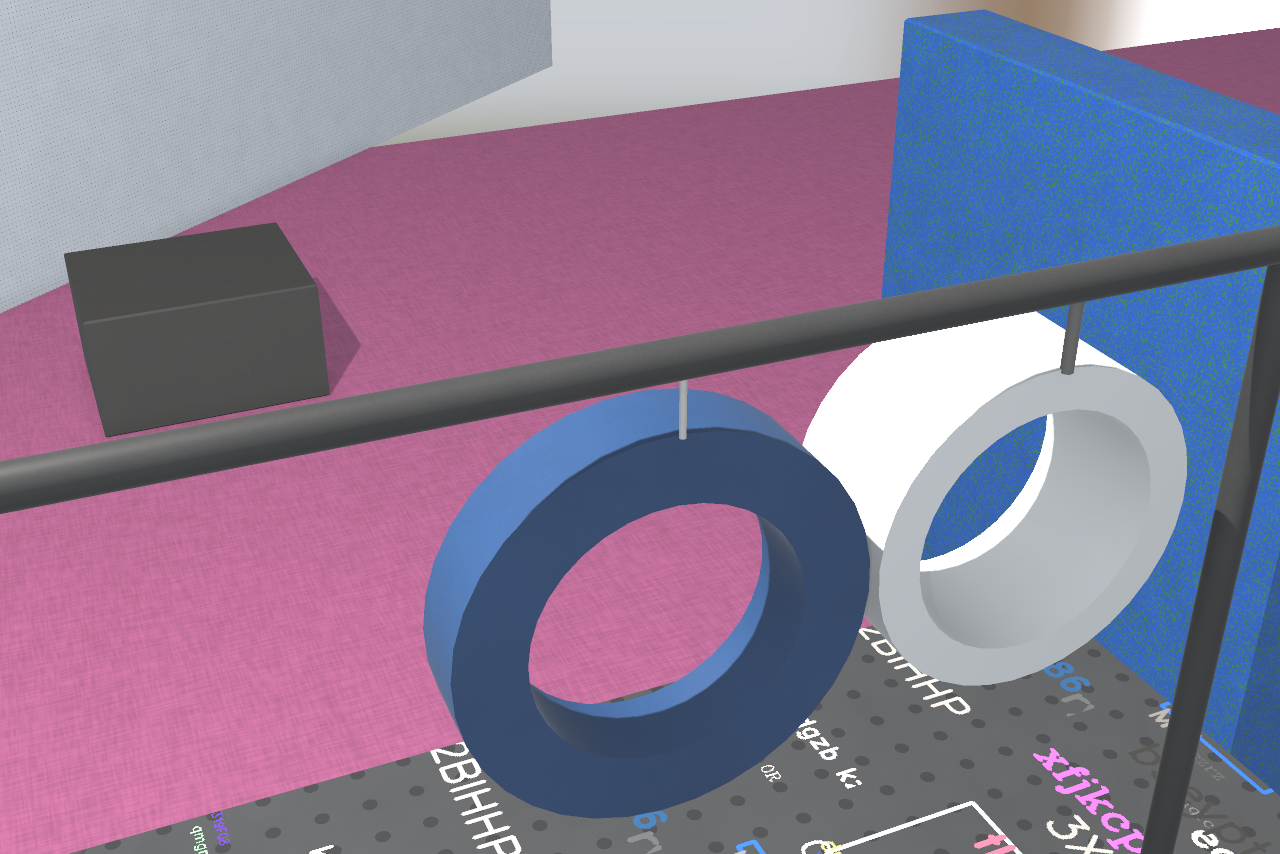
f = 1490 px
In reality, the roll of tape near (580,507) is 11.2 centimeters wide.
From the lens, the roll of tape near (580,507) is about 34.5 centimeters away.
